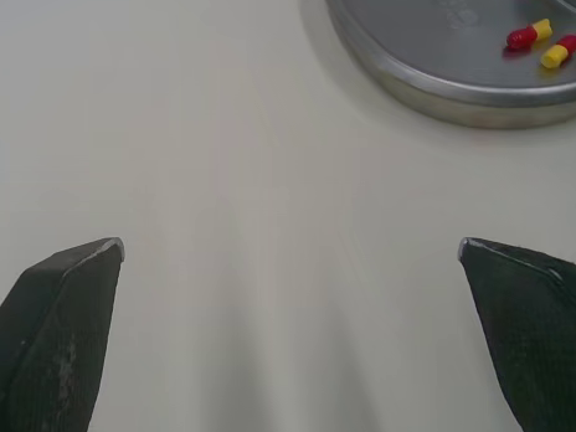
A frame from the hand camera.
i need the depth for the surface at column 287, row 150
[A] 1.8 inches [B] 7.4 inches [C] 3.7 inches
[B] 7.4 inches
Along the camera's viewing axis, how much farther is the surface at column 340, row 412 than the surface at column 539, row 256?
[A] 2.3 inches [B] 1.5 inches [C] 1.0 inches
[A] 2.3 inches
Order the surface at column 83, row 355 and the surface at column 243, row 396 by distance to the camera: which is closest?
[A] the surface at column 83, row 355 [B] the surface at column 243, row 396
[A] the surface at column 83, row 355
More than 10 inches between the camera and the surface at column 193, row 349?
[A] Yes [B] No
[B] No
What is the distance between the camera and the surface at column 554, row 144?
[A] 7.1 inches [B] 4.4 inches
[A] 7.1 inches
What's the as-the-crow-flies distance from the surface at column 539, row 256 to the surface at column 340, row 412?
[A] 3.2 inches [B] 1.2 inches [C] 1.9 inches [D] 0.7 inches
[A] 3.2 inches
